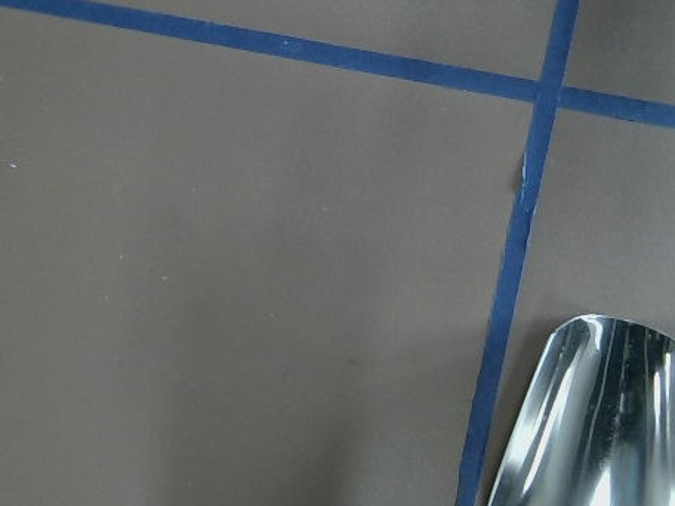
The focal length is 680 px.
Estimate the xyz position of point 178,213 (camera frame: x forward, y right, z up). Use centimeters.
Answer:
(32.5, -7.5, 1.8)

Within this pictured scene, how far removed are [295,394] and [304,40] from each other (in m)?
0.165

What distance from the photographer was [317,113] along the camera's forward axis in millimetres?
320

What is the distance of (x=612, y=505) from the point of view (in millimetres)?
286

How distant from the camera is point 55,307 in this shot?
12.97 inches

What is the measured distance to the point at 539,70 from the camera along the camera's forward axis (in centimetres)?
31.0

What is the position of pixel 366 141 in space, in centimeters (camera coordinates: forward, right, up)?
(31.7, 1.3, 5.2)

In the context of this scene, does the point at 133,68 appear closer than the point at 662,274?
No

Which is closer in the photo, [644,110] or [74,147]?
[644,110]

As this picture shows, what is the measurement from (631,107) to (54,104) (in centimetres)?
26.8

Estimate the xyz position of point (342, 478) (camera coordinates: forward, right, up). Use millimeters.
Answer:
(315, 2, -105)

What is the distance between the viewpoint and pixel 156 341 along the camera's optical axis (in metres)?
0.325

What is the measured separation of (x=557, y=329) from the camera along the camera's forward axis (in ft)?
0.978

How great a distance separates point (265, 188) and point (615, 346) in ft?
0.567

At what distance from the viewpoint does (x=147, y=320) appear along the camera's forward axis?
0.325 meters

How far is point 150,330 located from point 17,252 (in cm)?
7.5

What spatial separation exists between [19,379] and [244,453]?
114mm

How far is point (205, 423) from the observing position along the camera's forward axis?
32.2 cm

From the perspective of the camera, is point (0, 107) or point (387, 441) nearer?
point (387, 441)

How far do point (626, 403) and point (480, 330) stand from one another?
6.9 centimetres

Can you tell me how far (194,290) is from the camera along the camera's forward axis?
32.4 centimetres
